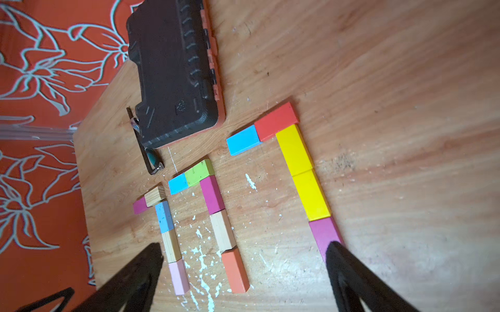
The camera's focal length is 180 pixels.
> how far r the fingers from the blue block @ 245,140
About 196 mm
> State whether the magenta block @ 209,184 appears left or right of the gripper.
Left
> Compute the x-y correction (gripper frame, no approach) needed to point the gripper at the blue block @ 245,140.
Left by 1 mm, down by 20 mm
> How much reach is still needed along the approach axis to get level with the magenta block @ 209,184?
About 200 mm
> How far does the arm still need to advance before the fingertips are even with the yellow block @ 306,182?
About 129 mm
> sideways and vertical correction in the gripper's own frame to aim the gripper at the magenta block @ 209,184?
Left by 68 mm, down by 104 mm
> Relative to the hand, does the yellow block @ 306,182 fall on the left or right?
Right
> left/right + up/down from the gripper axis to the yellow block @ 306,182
Right by 79 mm, down by 48 mm
